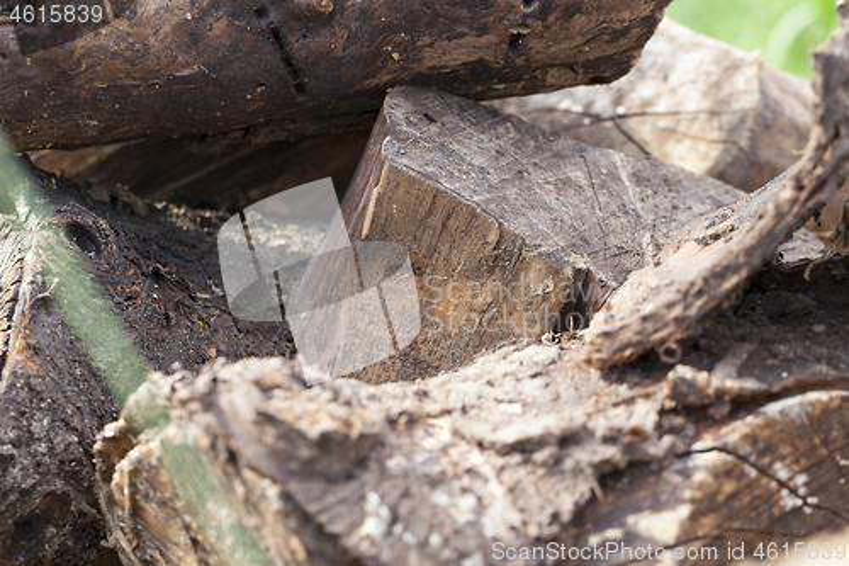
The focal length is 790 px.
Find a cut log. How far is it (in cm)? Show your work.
Pixel: (505, 223)
Opposite edges: (348, 226), (739, 196)
Size in pixels = sqrt((739 - 348)^2 + (226 - 196)^2) = 392 px
Real size ≈ 18.0 cm
Distance = focal length * real size / size in pixels = 790 * 18.0 / 392 = 36.3 cm
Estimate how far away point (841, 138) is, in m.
0.256
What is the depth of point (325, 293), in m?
0.379
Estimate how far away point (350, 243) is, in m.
0.367
